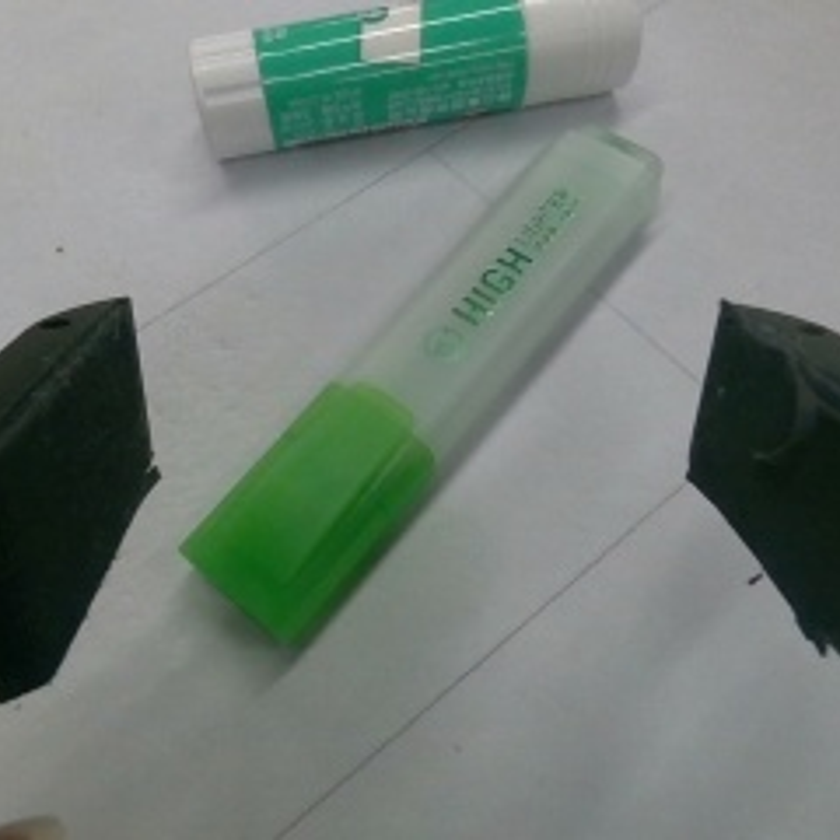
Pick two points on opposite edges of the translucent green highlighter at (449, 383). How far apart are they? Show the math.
Physical size: about 2.4 cm
Edges: (386, 326), (484, 416)
Size in the image = sqrt((484 - 386)^2 + (416 - 326)^2) = 133 px
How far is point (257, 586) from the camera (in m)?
0.118
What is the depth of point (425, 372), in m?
0.133
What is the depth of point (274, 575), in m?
0.119
